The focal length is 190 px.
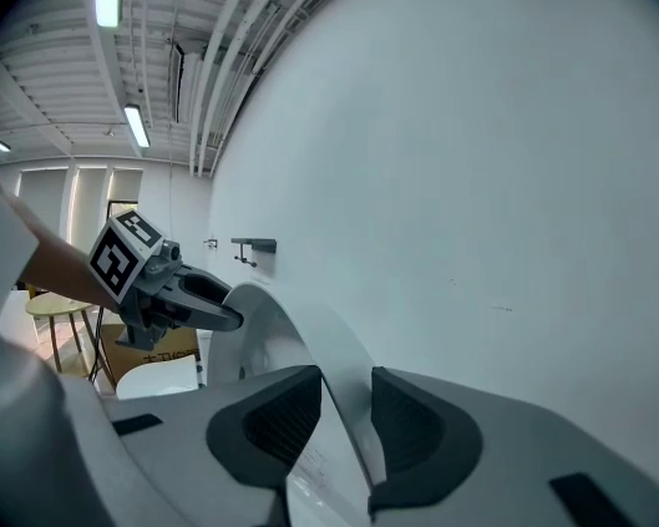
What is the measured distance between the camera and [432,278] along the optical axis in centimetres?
23.2

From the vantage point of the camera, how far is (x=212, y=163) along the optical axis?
10.772 feet

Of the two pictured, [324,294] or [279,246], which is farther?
[279,246]

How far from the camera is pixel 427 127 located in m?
0.236

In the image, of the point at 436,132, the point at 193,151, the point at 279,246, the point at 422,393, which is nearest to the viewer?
the point at 422,393

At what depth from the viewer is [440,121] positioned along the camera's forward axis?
0.719 ft

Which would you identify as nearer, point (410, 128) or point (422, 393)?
point (422, 393)

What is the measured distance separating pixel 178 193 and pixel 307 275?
4.604 metres

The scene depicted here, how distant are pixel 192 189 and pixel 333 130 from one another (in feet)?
14.880

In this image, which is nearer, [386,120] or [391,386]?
[391,386]

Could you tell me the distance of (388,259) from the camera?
0.958 ft

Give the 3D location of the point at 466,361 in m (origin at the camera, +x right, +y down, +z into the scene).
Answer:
(0.173, 0.125, 0.185)

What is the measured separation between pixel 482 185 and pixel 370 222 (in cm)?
18.5

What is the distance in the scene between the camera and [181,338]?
0.882m

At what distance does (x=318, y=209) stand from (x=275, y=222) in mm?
257

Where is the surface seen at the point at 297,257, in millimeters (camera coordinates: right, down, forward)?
(-90, -18, 524)

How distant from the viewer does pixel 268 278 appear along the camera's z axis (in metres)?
0.694

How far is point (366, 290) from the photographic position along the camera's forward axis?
32.4 cm

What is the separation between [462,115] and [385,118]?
14.9 centimetres

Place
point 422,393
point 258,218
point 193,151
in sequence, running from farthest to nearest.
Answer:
point 193,151
point 258,218
point 422,393

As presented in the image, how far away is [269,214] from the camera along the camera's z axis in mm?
710

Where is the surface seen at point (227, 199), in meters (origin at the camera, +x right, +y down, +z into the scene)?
(-0.957, -0.597, 1.633)

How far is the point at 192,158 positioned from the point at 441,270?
4.102 m
